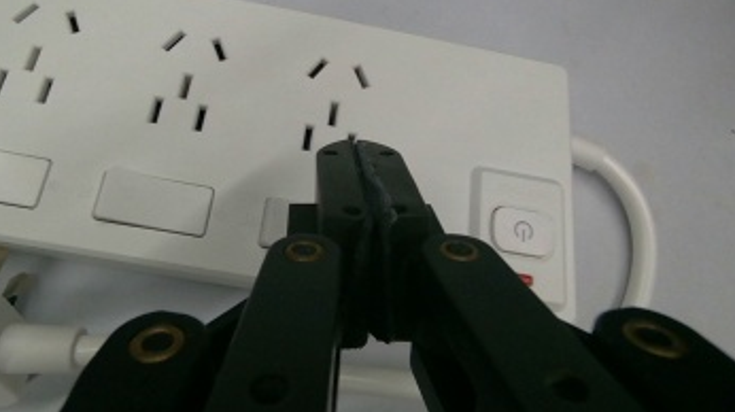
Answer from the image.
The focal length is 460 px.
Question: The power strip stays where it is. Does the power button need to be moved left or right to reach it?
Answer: left

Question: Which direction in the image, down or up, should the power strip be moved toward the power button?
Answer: down

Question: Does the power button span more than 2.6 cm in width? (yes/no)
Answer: no

